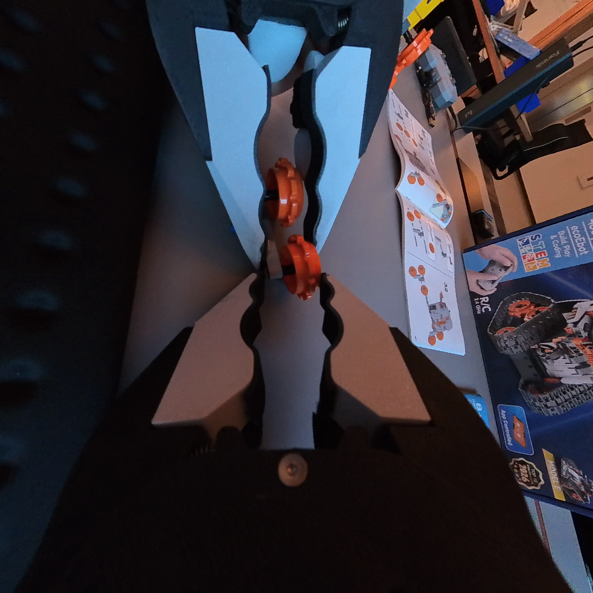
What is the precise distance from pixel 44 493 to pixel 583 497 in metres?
0.437

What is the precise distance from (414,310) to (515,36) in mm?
2569

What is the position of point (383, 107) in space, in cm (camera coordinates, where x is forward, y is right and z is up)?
(33.6, 11.8, 25.6)

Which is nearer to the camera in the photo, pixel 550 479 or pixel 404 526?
pixel 404 526

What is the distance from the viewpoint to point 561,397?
278mm

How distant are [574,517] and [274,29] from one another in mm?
870

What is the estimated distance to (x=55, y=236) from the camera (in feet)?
0.282

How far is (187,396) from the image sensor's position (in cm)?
6.9

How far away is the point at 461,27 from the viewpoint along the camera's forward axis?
186.3cm

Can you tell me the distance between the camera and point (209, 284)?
13.7 centimetres

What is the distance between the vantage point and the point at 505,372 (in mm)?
322

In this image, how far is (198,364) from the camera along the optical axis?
0.078 m

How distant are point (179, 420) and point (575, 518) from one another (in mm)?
824

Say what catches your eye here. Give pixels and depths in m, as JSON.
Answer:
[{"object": "open instruction booklet", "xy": [430, 256], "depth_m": 0.307}, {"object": "dark blue toy box", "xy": [539, 337], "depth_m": 0.301}, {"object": "partly built model", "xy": [433, 73], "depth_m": 0.451}]

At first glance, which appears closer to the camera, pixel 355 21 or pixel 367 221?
pixel 355 21

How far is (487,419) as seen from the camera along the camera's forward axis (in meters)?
0.292

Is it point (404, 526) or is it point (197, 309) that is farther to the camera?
point (197, 309)

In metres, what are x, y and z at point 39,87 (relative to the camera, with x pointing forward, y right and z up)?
(0.093, -0.095, 0.078)
